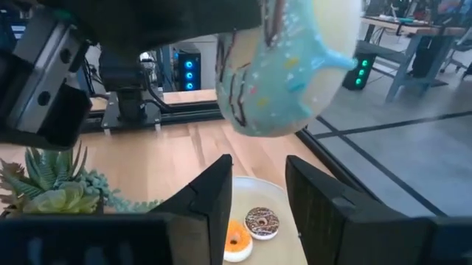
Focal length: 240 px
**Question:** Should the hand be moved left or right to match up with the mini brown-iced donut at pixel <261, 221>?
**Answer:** I'd say right.

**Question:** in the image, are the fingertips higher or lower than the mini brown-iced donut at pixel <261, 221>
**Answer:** In the image, the fingertips appear higher than the mini brown-iced donut at pixel <261, 221>.

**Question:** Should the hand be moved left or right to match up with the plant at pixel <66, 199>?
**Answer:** I'd say left.

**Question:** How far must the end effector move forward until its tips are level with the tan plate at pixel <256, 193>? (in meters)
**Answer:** Estimated 0.229 m.

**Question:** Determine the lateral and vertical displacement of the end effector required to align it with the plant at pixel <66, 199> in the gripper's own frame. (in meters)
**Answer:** It's 0.199 m left and 0.109 m down.

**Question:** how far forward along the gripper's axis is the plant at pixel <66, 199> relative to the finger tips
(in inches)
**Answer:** Roughly 4.9 in.

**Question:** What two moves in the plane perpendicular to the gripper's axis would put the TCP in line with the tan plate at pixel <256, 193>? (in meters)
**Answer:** You'd move 0.023 m right and 0.174 m down.

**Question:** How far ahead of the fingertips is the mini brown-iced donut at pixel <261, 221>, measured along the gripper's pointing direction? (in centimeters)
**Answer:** 17.3 cm forward.

